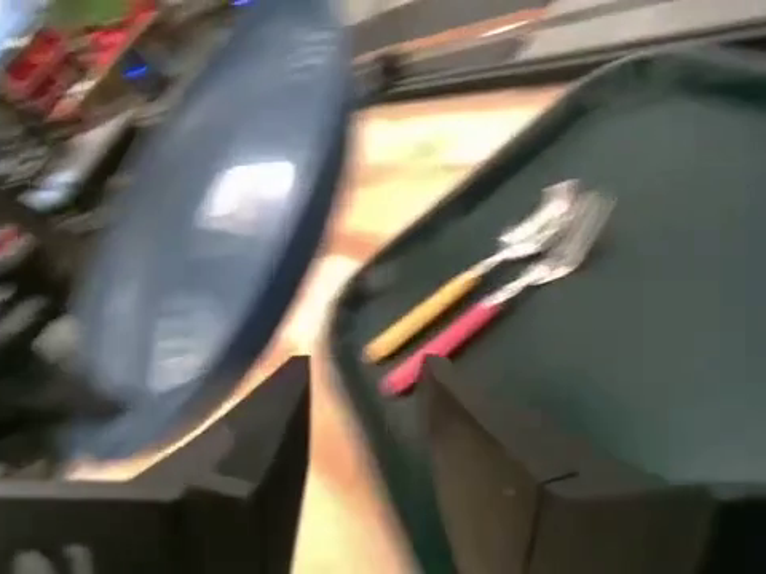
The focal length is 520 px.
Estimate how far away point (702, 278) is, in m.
0.294
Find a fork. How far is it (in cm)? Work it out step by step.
Location: (568, 254)
Endpoints: (405, 391), (614, 200)
Apparent size = √((614 − 405)² + (391 − 200)²) = 283 px
Physical size ≈ 20.0 cm
Distance from the camera = focal length × physical size / apparent size = 520 × 20.0 / 283 = 36.7 cm
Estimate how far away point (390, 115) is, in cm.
65.3
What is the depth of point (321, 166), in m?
0.155
